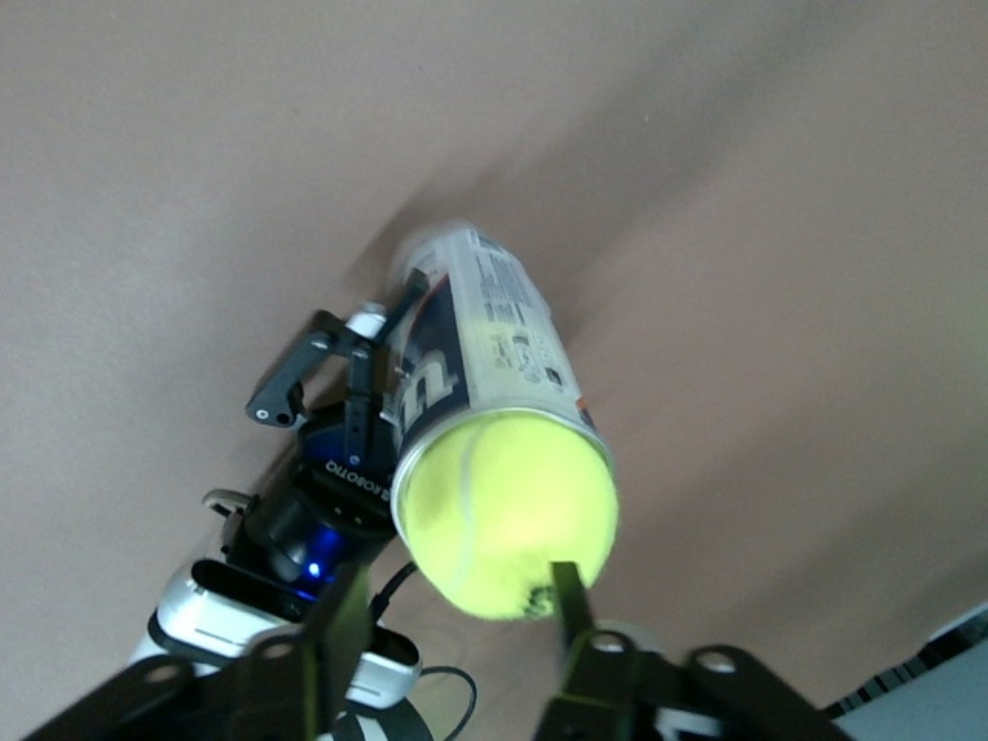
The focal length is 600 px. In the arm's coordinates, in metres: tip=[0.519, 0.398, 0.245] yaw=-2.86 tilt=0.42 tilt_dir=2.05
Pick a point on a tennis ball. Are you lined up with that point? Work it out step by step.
Tennis ball: at (507, 519)
Spot straight below the gripper: (456, 549)
Gap right in the image: about 0.015 m
Gap up in the image: about 0.008 m
Image right, in the arm's axes = (cos(yaw), sin(yaw)) = (cos(-2.86), sin(-2.86)) = (-0.961, -0.278)
Image up, in the arm's axes = (-sin(yaw), cos(yaw)) = (0.278, -0.961)
Move = gap right * image right + gap up * image up = 0.015 * (-0.961, -0.278) + 0.008 * (0.278, -0.961) = (-0.012, -0.012) m
New position = tip + move = (0.519, 0.398) + (-0.012, -0.012) = (0.507, 0.386) m
Length of the move = sqrt((-0.012)^2 + (-0.012)^2) = 0.017 m
Lined up (within 0.02 m)? 0.017 < 0.02, so yes
